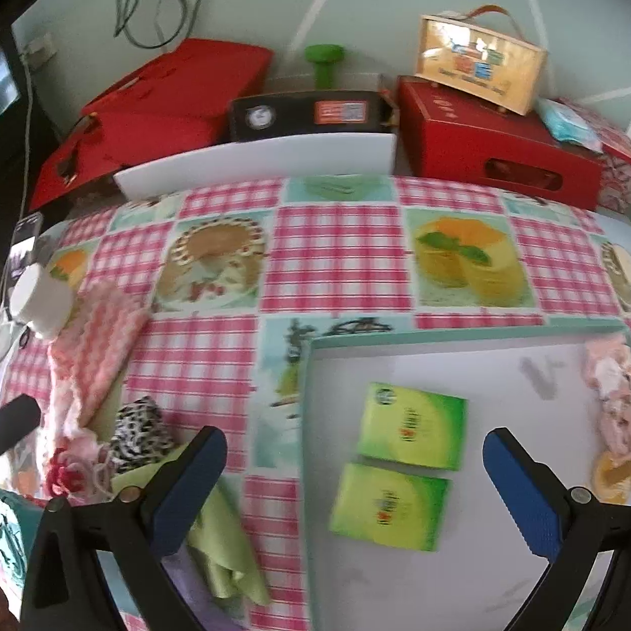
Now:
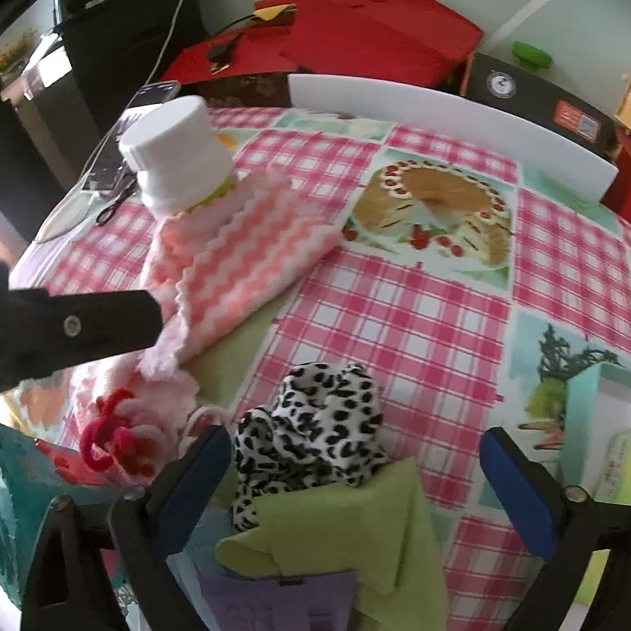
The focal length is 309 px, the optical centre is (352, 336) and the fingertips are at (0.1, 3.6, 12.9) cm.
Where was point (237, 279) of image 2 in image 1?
[99, 363]
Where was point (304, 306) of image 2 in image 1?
[136, 367]
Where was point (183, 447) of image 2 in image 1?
[96, 470]
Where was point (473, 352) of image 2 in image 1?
[233, 362]
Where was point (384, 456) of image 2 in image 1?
[168, 444]
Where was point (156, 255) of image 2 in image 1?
[54, 365]
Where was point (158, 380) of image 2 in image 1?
[76, 437]
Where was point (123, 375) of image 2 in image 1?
[58, 440]
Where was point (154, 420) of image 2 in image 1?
[77, 460]
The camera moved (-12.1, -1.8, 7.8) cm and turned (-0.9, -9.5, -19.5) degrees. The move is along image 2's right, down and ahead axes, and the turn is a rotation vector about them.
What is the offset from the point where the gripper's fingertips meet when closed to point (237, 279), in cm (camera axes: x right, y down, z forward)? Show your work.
Same point in image 1: (99, 363)
Lens distortion: too large to triangulate
Depth ≈ 16.6 cm
Right of the camera ≈ -6.6 cm
Down from the camera ≈ -3.3 cm
Offset = (right, down, depth) - fingertips = (-6.6, -3.3, 16.6) - (0.1, 3.6, 12.9) = (-6.7, -6.9, 3.7) cm
Between the fingers? no
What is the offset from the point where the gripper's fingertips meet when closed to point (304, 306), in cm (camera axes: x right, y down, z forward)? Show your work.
Same point in image 1: (136, 367)
Lens distortion: too large to triangulate
Depth ≈ 17.1 cm
Right of the camera = (x - centre x) · depth / focal length = (304 - 352) · 17.1 / 309 = -2.7 cm
Down from the camera = (y - centre y) · depth / focal length = (306 - 336) · 17.1 / 309 = -1.7 cm
Offset = (right, down, depth) - fingertips = (-2.7, -1.7, 17.1) - (0.1, 3.6, 12.9) = (-2.8, -5.3, 4.2) cm
Between the fingers? no
